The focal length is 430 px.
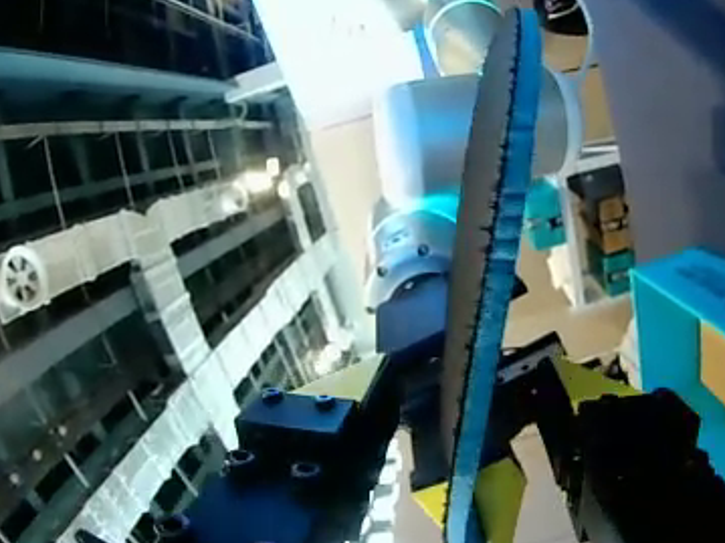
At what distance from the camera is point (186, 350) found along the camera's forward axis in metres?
4.121

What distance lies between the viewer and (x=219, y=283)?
5183mm

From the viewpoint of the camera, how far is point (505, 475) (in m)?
0.165

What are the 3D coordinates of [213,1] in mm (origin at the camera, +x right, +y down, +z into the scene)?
(-2375, -3606, 4947)

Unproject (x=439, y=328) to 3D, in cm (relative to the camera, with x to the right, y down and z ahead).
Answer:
(4.3, 3.3, 24.4)

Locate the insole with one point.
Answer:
(489, 309)

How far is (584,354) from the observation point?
2357 mm

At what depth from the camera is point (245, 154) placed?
6.011 metres

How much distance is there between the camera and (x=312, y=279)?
6.389 metres

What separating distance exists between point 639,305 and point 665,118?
341 millimetres

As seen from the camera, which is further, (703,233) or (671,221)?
(671,221)

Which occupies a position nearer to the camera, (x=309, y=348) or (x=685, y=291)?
(x=685, y=291)

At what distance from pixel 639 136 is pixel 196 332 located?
4.405 meters

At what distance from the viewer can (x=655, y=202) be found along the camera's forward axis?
702 millimetres

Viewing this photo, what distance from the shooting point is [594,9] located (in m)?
0.688

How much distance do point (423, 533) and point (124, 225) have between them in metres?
3.478

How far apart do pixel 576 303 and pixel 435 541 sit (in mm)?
1446

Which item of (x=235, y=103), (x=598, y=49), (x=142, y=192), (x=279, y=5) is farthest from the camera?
(x=235, y=103)
